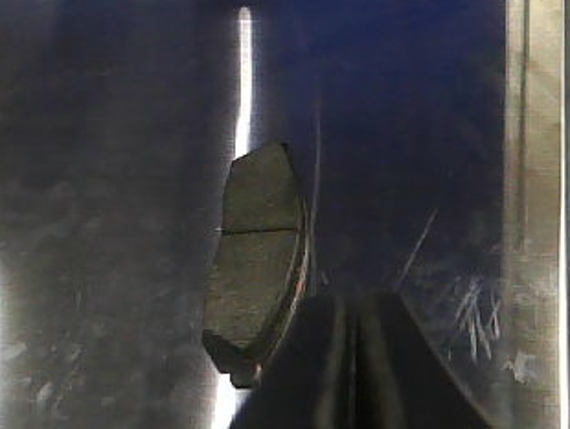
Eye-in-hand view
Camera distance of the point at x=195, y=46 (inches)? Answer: Roughly 18.9 in
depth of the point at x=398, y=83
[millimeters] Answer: Roughly 437 mm
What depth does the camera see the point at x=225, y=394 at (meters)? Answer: Roughly 0.352 m
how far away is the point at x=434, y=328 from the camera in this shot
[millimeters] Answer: Roughly 352 mm
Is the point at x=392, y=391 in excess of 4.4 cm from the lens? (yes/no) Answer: Yes
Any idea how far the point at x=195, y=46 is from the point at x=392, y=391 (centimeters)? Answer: Roughly 40.7 cm
